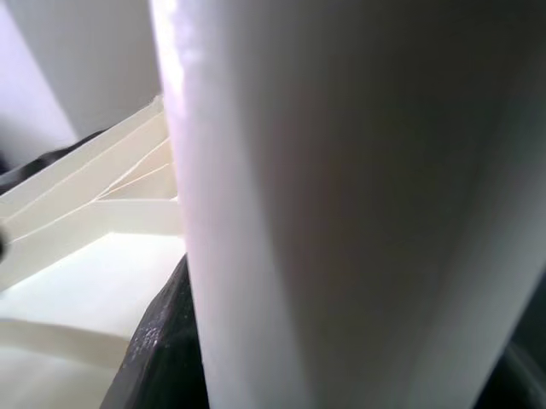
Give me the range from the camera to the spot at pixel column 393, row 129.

4.3 centimeters

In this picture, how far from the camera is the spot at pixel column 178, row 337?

6.1 centimeters

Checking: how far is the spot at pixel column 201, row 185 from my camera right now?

5.8 centimeters

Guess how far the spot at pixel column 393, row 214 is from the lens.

4.8 centimeters

